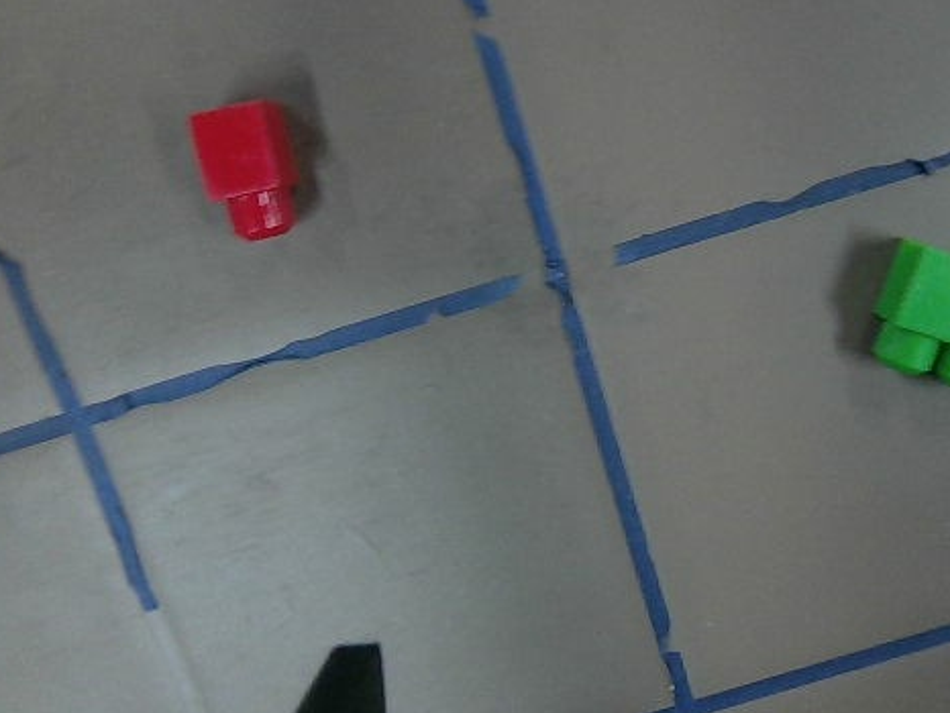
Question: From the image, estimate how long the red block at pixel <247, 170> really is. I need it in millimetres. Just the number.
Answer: 57

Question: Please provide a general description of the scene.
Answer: The photo shows a dull grey-brown surface marked with strips of blue tape. A red toy block lies at the upper left, and a green toy block is partly visible at the right edge. A dark shape, possibly part of the gripper, extends into view at the bottom.

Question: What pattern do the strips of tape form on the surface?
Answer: The strips of blue tape cross one another to form a rough grid.

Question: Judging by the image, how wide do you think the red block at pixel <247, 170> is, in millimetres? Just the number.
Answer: 40

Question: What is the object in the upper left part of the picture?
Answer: It is a red plastic toy building block with a stud projecting from one side.

